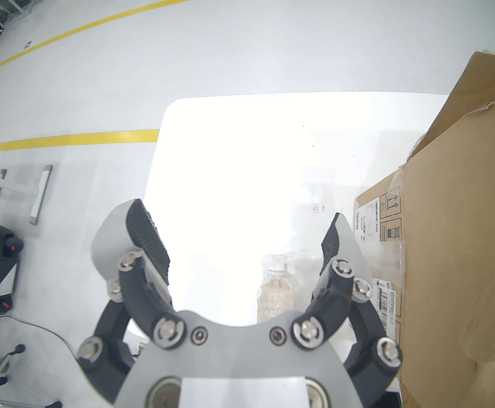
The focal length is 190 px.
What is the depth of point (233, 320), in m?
0.356
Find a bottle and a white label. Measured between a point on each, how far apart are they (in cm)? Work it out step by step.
Bottle: pixel (275, 296), depth ≈ 32.1 cm
White label: pixel (366, 217), depth ≈ 27.2 cm
Gap across the image ≈ 19.1 cm
Depth gap = 32.1 - 27.2 = 4.9 cm
Straight-line distance = √(gap across the image² + depth gap²) = √(19.1² + 4.9²) = 19.7 cm
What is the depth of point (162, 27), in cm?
155.2
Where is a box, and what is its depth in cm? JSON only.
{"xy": [435, 207], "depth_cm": 14.3}
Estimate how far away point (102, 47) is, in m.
1.649
